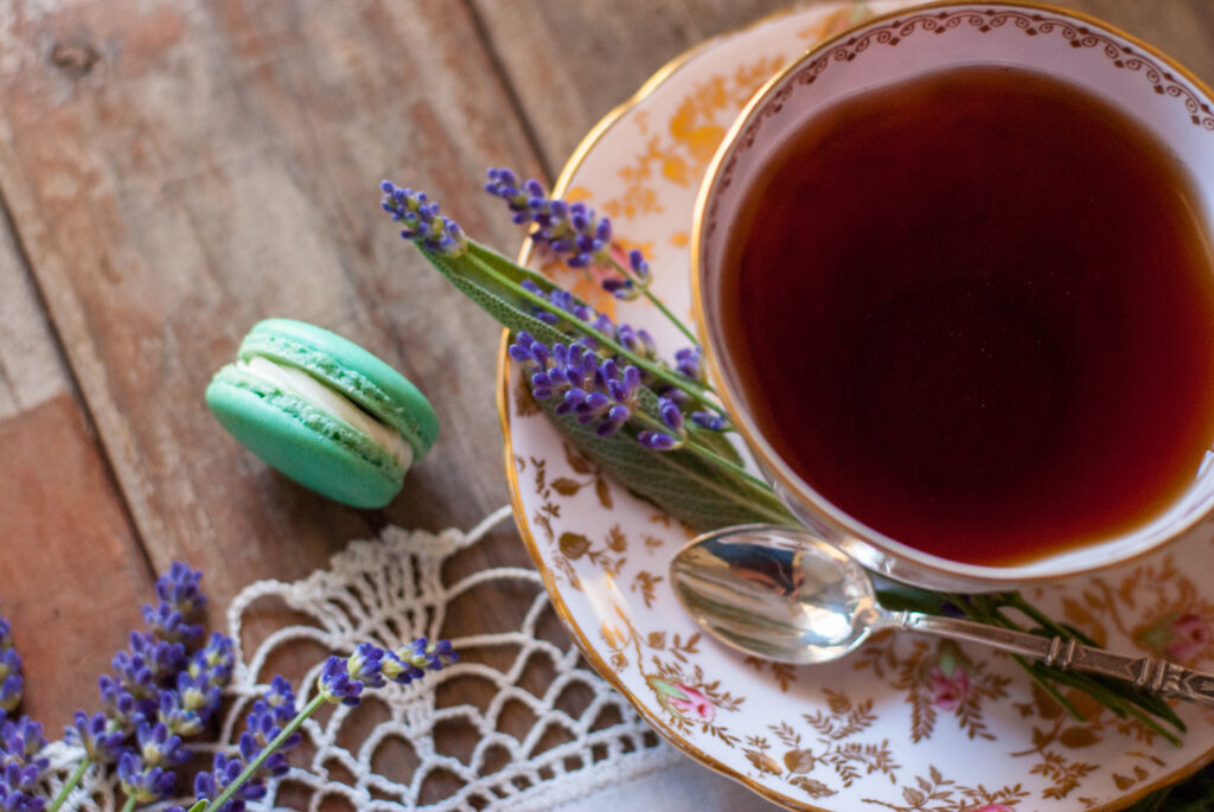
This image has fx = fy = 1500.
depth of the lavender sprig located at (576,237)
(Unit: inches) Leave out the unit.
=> 11.3
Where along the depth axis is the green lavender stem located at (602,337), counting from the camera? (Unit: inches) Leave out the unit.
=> 10.6
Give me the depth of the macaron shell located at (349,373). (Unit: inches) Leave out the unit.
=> 11.5
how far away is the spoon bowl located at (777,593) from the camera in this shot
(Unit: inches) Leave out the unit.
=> 11.3
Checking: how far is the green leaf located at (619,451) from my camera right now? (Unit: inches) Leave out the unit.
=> 11.1
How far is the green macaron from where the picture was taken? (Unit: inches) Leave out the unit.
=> 11.4
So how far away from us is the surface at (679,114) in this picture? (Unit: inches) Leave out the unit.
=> 11.7
